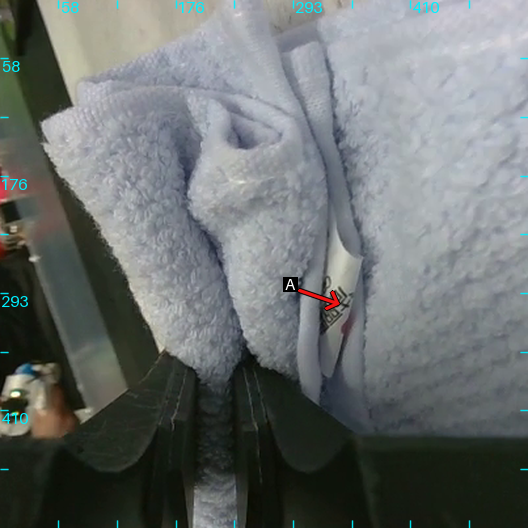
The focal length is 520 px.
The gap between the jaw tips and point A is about 56 mm.
